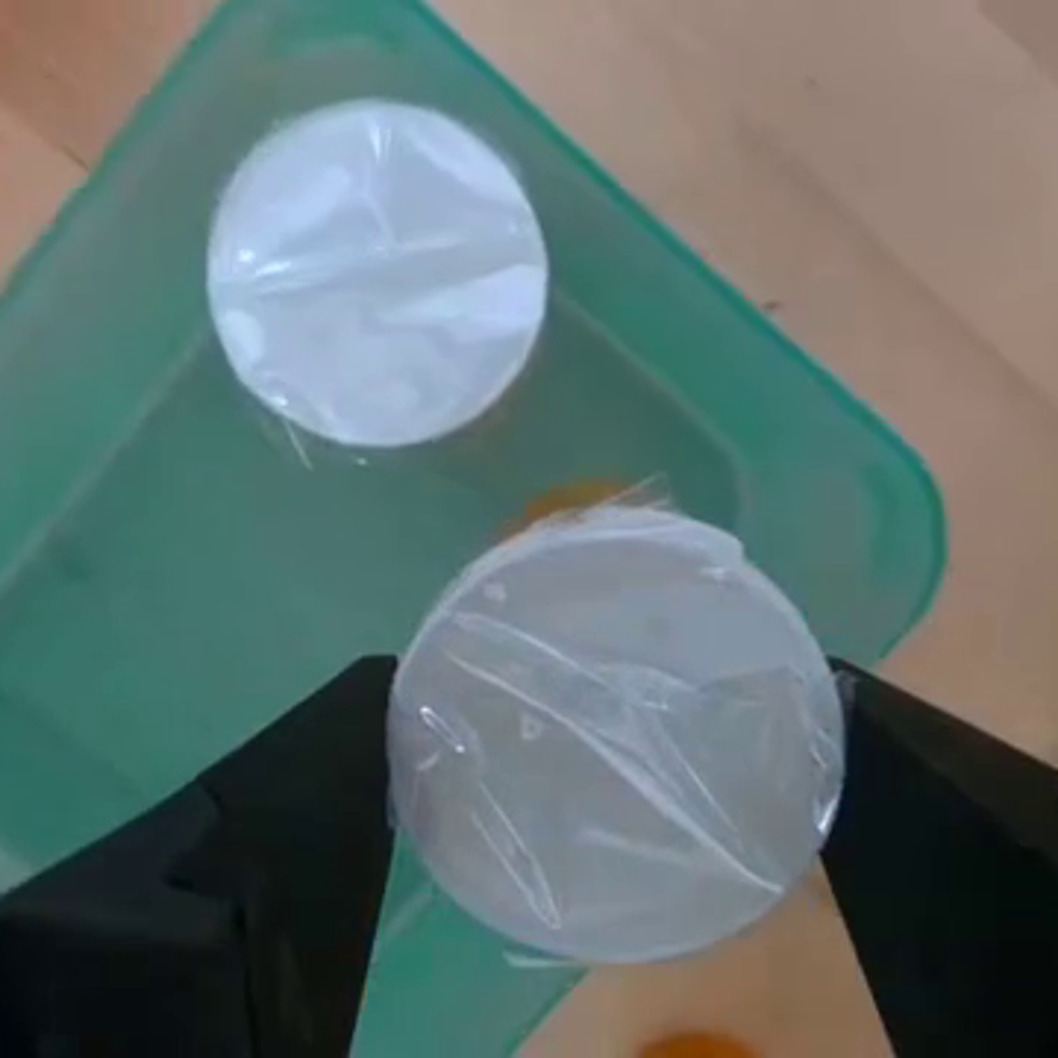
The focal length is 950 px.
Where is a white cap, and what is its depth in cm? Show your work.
Pixel: (380, 245)
Opposite edges: (377, 101), (377, 445)
Apparent span = 445 - 101 = 344 px
Physical span: about 4.4 cm
Distance = focal length * physical span / apparent span = 950 * 4.4 / 344 = 12.2 cm
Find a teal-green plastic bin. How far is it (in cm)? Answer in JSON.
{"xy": [92, 574], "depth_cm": 19.7}
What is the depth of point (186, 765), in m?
0.203
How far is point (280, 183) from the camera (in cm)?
12.3
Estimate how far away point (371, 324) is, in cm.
12.5
